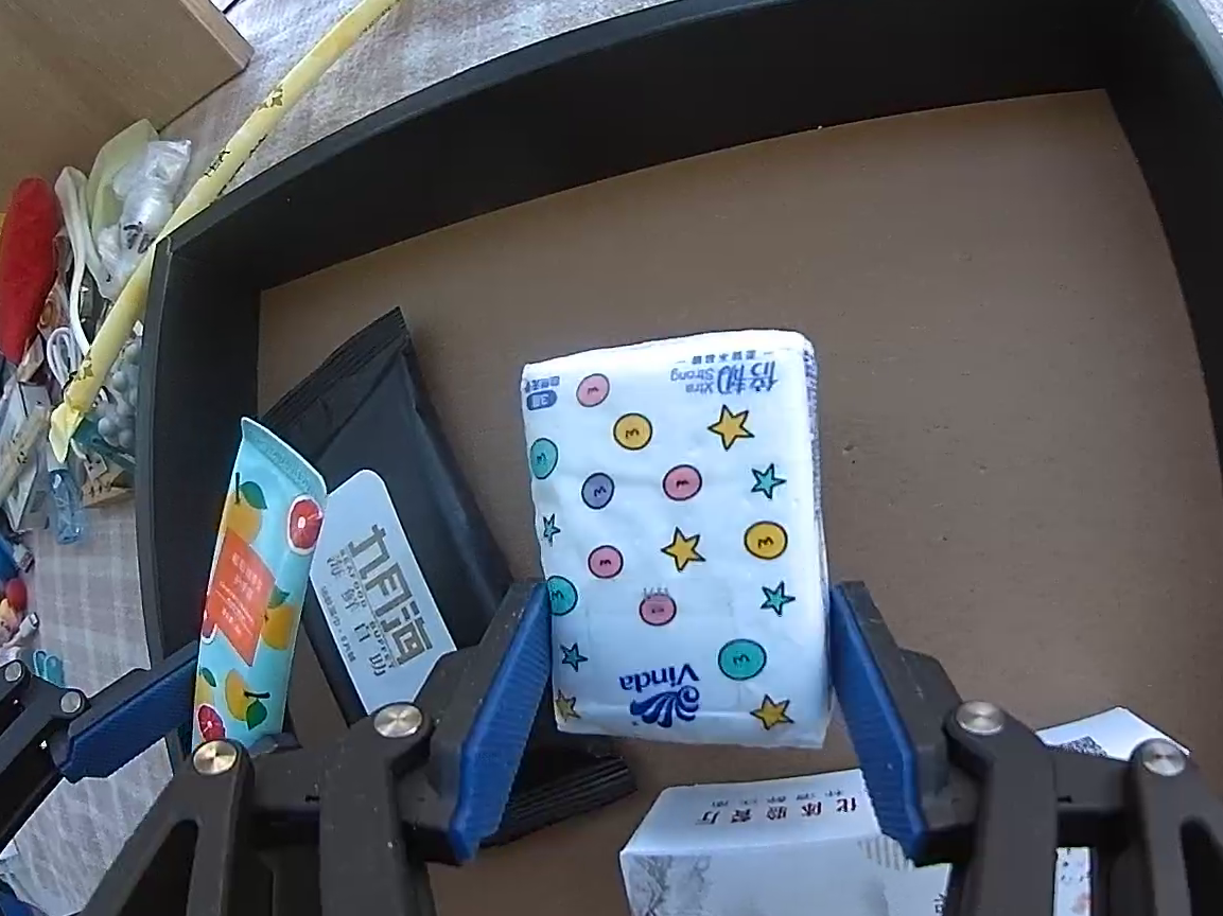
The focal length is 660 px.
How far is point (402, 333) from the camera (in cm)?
16.4
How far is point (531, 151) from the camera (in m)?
0.154
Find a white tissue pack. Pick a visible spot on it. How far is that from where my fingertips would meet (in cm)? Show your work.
Where the fingertips would meet: pixel (692, 604), depth ~ 12.9 cm
White tissue pack: pixel (670, 457), depth ~ 10.6 cm
Ahead = object depth - fingertip depth = 10.6 - 12.9 = -2.3 cm
Right of the fingertips ~ -0.4 cm
Down from the fingertips ~ -3.1 cm
Straight-line distance = sqrt(ahead**2 + right**2 + down**2) = sqrt((-2.3)**2 + (-0.4)**2 + (-3.1)**2) = 3.9 cm
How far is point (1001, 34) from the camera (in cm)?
12.3
